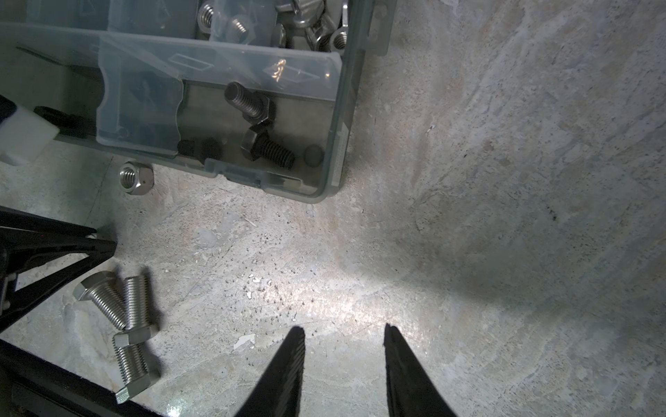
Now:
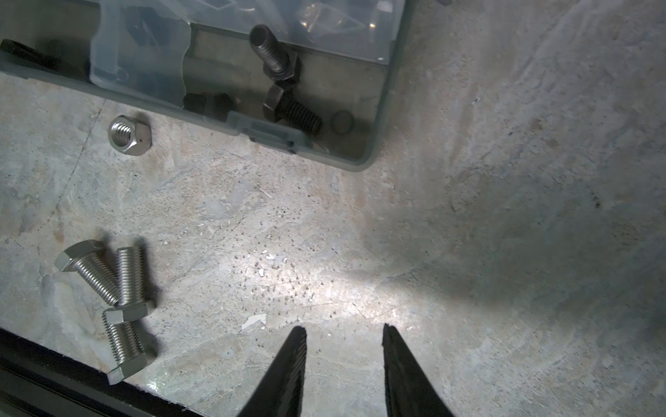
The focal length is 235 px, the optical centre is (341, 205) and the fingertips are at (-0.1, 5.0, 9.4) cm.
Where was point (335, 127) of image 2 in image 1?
[307, 160]
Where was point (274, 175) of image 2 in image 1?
[257, 205]
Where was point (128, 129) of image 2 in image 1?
[133, 173]
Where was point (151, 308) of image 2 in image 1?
[154, 331]
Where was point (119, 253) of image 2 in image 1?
[127, 281]
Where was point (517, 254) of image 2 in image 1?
[481, 269]
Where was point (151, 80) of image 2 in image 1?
[151, 131]
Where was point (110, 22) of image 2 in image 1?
[112, 88]
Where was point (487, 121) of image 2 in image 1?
[443, 146]
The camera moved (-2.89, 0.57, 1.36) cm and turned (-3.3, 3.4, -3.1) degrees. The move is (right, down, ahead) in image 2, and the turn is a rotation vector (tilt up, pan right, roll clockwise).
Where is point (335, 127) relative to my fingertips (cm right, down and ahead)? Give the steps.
In image 1: (307, 160)
Lens distortion: small
Without the rotation = (307, 160) rotated by (3.3, -3.4, 3.1) degrees = (295, 143)
Disparity in x = 295 − 335 = -40 px
Pixels from centre = 295 − 341 = -46 px
Depth = (focal length × move right − pixels from centre × move ahead) / disparity = (235 × (-2.89) − (-46) × 1.36) / (-40) = (-679.15 − (-62.56)) / (-40) = -616.59 / (-40) = 15.4 cm
Right of the camera ≈ -0.4 cm
Down from the camera ≈ -4.8 cm
Offset = (right, down, depth) − fingertips = (-0.4, -4.8, 15.4) − (-0.1, 5.0, 9.4) = (-0.3, -9.8, 6.0) cm
Would the fingertips close on that exact spot? no
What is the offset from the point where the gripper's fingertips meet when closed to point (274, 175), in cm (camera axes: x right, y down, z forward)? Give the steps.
In image 1: (257, 205)
Lens distortion: small
Without the rotation = (257, 205) rotated by (3.3, -3.4, 3.1) degrees = (241, 186)
Disparity in x = 241 − 274 = -33 px
Pixels from centre = 241 − 341 = -100 px
Depth = (focal length × move right − pixels from centre × move ahead) / disparity = (235 × (-2.89) − (-100) × 1.36) / (-33) = (-679.15 − (-136)) / (-33) = -543.15 / (-33) = 16.5 cm
Right of the camera = (x − centre x) × depth / focal length = (274 − 341) × 16.5 / 235 = -4.7 cm
Down from the camera = (y − centre y) × depth / focal length = (175 − 205) × 16.5 / 235 = -2.1 cm
Offset = (right, down, depth) − fingertips = (-4.7, -2.1, 16.5) − (-0.1, 5.0, 9.4) = (-4.6, -7.1, 7.1) cm
Would the fingertips close on that exact spot? no
